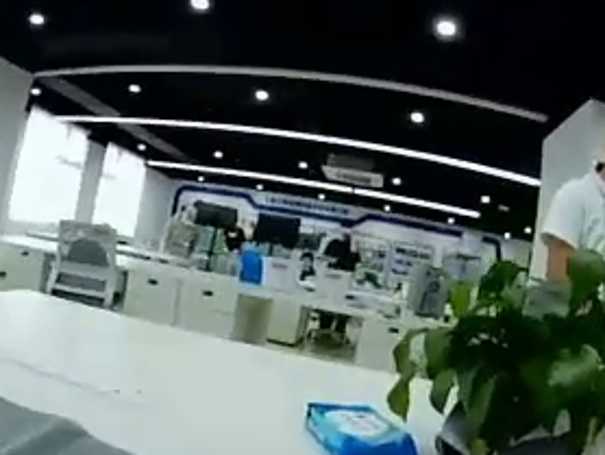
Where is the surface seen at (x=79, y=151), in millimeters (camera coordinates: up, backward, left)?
(1096, -5662, 2982)

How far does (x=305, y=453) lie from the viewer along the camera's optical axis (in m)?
0.534

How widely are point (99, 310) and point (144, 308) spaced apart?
1.748 m

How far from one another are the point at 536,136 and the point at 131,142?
5.159 metres

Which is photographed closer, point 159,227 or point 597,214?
point 597,214

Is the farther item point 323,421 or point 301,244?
point 301,244

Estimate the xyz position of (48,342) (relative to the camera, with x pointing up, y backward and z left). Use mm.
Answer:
(-219, -770, 487)

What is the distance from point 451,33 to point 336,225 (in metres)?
3.608

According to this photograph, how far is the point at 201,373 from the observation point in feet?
2.702

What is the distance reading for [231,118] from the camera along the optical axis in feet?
18.267

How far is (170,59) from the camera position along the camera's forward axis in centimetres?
410.4

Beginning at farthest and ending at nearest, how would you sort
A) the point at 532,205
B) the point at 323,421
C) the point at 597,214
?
1. the point at 532,205
2. the point at 597,214
3. the point at 323,421

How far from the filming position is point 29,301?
1.097m

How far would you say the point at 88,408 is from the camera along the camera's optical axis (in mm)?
519

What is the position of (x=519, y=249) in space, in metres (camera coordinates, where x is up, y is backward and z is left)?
(-0.242, -5.986, -3.072)

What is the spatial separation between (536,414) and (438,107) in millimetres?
4670

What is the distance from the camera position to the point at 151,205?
615.4 centimetres

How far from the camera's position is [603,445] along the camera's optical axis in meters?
0.407

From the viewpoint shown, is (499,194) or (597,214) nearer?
(597,214)

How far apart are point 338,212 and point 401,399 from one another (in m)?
5.717

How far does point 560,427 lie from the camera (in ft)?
1.394

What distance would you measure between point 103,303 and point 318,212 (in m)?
3.871

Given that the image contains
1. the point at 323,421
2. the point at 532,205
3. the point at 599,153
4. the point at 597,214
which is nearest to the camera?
the point at 323,421
